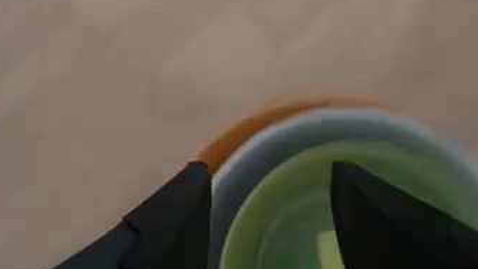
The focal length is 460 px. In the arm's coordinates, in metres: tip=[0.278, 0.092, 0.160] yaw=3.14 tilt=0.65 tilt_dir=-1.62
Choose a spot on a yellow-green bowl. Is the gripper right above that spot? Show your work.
Yellow-green bowl: pixel (295, 256)
Going straight down, the gripper lands at: (250, 215)
Error right in the image ≈ 0.023 m
Error up in the image ≈ -0.018 m
Image right, in the arm's axes = (cos(yaw), sin(yaw)) = (cos(3.14), sin(3.14)) = (-1.000, 0.002)
Image up, in the arm's axes = (-sin(yaw), cos(yaw)) = (-0.002, -1.000)
Move = error right × image right + error up × image up = 0.023 × (-1.000, 0.002) + (-0.018) × (-0.002, -1.000) = (-0.023, 0.018) m
Target = tip + move = (0.278, 0.092) + (-0.023, 0.018) = (0.255, 0.110) m
Length of the move = √((-0.023)² + 0.018²) = 0.029 m
Lined up (within 0.02 m)? 0.029 ≥ 0.02, so no
